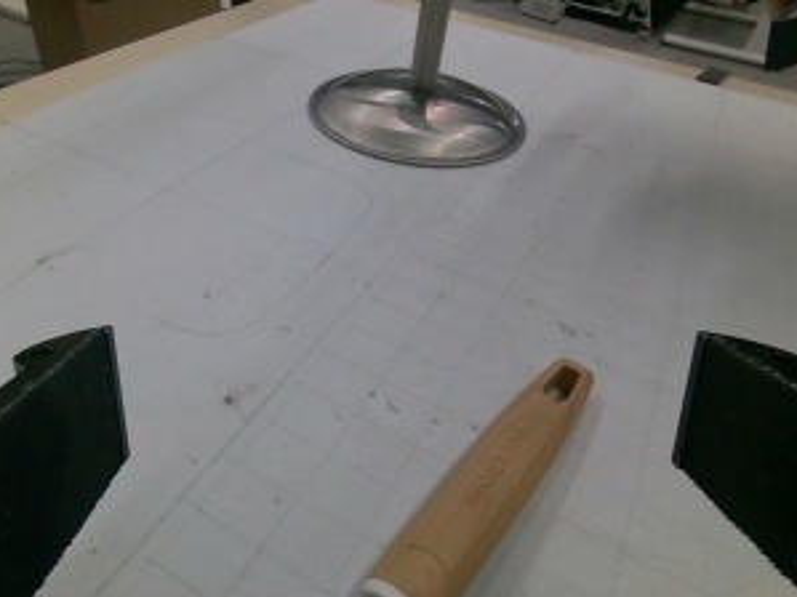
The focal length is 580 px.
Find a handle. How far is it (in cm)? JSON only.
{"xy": [433, 561], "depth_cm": 15.1}
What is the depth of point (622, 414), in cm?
21.9
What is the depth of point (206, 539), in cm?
17.1
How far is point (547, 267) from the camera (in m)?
0.282
